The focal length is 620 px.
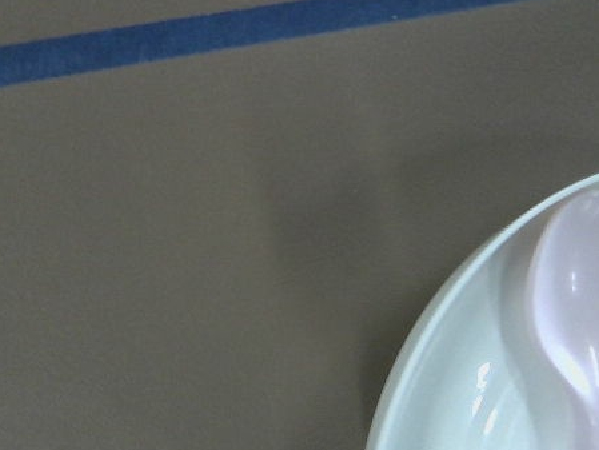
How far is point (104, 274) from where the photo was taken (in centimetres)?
16.7

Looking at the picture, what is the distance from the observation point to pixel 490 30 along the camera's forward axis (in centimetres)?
17.7

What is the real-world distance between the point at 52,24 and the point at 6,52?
0.044 ft

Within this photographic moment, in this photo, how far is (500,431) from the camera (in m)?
0.17

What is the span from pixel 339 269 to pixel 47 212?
0.08m

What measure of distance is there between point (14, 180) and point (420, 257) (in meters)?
0.11

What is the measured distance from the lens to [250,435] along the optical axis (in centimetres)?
17.8

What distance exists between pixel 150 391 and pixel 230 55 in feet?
0.31

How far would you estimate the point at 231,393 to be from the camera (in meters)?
0.18

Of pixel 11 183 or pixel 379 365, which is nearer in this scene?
pixel 11 183

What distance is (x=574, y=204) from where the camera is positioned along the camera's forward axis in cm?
16.4

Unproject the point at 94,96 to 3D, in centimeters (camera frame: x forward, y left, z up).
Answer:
(16.1, 5.3, 3.3)

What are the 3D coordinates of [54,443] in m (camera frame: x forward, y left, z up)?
(0.169, 0.066, -0.059)

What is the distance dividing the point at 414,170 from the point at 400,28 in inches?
1.58

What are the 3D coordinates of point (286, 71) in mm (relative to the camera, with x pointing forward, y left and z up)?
(169, 4, 42)

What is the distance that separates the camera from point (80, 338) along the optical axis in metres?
0.17

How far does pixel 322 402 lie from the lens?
18.0 centimetres

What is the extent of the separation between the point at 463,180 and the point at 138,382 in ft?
0.35

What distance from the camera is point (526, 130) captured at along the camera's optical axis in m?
0.18
